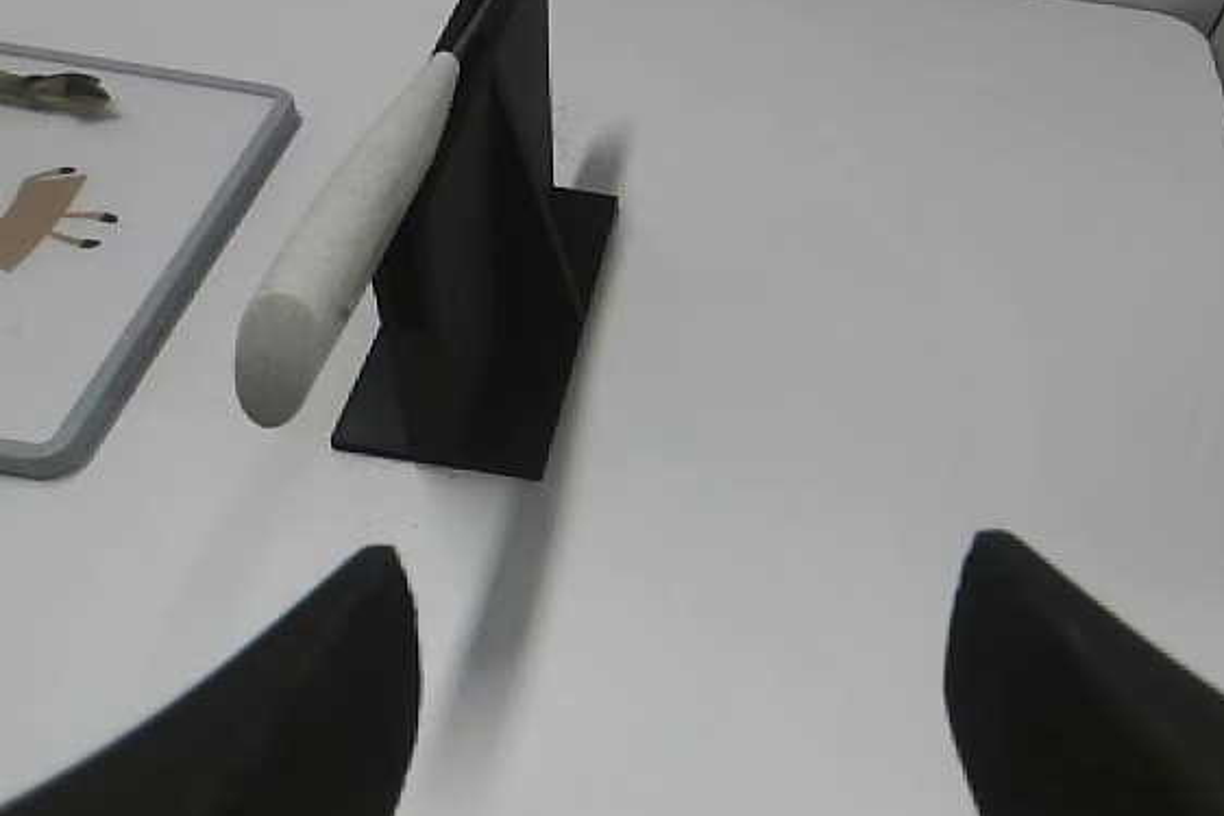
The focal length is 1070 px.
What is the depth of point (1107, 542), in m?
0.40
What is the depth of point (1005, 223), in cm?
50.3
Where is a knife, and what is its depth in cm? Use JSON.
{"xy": [349, 225], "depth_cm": 25.8}
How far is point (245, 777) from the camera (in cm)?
7.7
